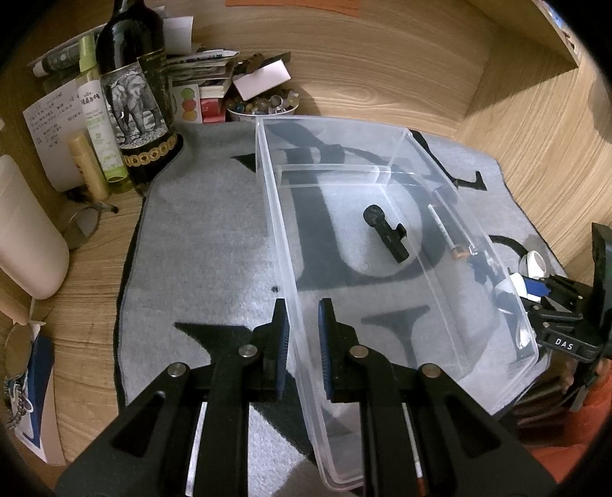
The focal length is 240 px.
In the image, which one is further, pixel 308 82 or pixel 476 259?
pixel 308 82

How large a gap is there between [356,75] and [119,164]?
1.297 ft

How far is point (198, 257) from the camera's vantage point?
7.33 inches

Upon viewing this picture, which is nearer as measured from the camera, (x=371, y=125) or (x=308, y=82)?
(x=371, y=125)

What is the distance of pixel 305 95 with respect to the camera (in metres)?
0.347

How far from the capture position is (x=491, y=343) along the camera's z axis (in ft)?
0.552

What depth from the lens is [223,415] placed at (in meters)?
0.047

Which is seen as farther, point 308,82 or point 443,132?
point 443,132

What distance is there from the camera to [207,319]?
15.8 cm

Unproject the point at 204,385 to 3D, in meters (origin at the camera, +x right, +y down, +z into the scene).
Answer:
(-0.033, 0.045, 0.062)

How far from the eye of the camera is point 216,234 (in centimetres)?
20.2

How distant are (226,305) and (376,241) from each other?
0.485 ft

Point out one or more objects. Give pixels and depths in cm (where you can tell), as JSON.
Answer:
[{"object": "grey mat", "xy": [214, 245], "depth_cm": 19.5}, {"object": "clear bin", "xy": [402, 237]}, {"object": "thin pen-like stick", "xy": [442, 227], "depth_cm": 19.2}]

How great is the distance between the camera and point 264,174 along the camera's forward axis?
0.147 metres

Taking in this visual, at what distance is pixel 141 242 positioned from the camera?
0.185 meters

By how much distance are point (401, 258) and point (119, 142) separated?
30.2 centimetres

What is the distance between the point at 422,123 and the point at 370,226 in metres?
0.377

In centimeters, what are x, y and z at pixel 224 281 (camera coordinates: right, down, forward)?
(-6.5, 2.7, 17.8)
